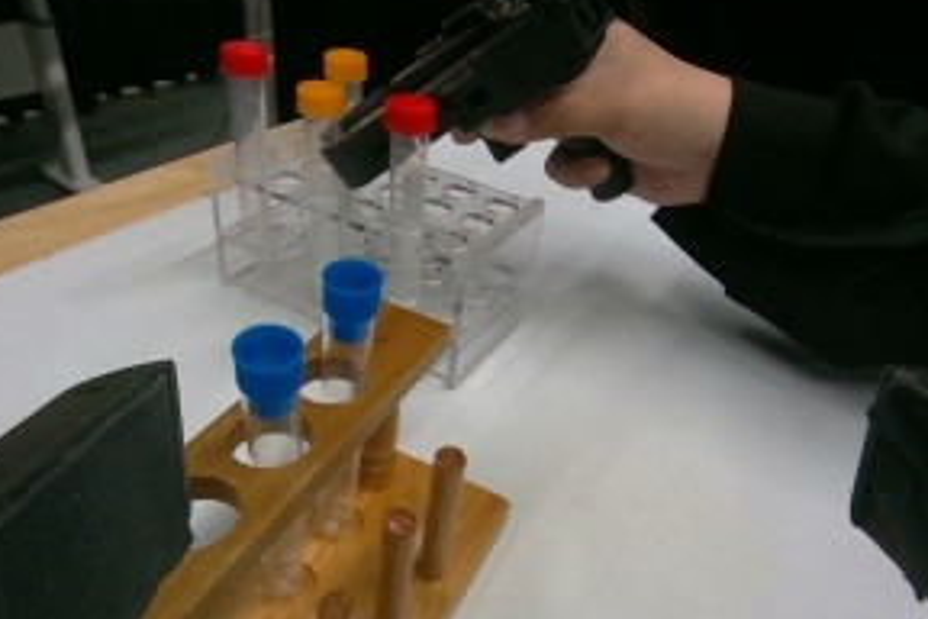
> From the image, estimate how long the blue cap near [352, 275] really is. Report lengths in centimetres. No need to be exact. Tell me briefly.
2 centimetres end to end.
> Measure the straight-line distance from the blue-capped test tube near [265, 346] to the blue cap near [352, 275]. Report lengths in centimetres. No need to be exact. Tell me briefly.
About 4 centimetres, straight-line.
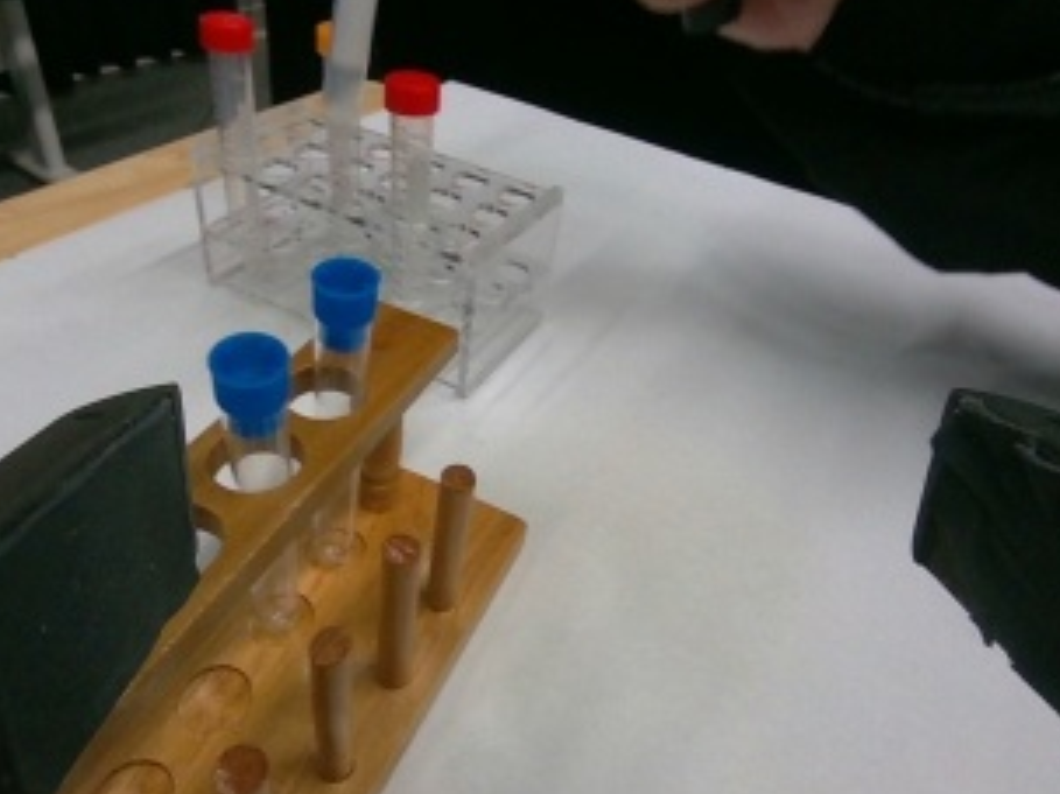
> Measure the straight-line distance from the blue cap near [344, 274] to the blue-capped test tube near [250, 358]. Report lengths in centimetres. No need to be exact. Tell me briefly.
About 4 centimetres, straight-line.
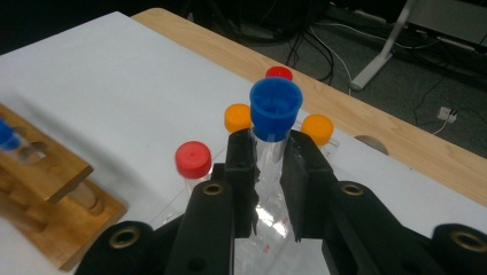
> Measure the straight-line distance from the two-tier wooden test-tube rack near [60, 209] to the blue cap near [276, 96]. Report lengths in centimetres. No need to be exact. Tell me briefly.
About 26 centimetres, straight-line.
